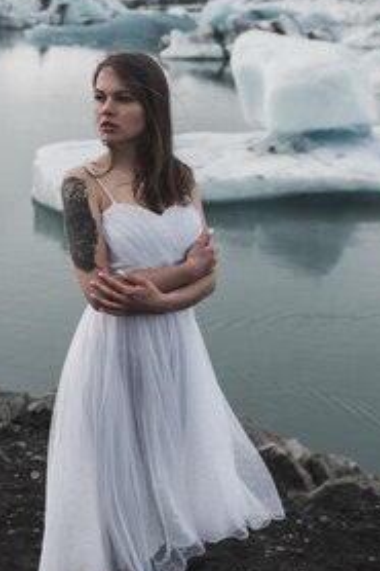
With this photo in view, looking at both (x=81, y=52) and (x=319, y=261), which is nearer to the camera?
(x=319, y=261)

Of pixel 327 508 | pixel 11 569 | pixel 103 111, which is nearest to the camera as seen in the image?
pixel 103 111

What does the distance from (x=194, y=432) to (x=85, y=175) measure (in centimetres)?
82

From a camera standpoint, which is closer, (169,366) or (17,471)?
(169,366)

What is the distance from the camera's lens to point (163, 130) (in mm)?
2153

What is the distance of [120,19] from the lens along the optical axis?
33.4m

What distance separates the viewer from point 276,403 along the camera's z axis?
18.0ft

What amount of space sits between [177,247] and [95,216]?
250mm

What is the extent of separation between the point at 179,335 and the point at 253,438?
2115 mm

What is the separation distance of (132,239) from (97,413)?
0.49 meters

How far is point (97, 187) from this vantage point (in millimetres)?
2120

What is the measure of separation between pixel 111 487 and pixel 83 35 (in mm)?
32525

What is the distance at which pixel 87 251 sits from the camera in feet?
6.93

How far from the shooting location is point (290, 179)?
32.8ft

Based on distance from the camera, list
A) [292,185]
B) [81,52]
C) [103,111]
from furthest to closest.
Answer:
[81,52], [292,185], [103,111]

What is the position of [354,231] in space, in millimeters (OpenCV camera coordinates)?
(1891, -642, 9303)

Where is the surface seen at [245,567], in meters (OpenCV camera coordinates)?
(0.19, 1.00, 2.96)

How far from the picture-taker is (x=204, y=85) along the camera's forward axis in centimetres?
2288

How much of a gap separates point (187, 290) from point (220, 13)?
30.6 m

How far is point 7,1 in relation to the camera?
1465 inches

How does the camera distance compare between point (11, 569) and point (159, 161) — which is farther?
point (11, 569)

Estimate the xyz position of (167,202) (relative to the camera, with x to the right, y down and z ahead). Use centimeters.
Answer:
(-6, -23, 221)

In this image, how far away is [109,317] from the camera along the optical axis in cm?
220
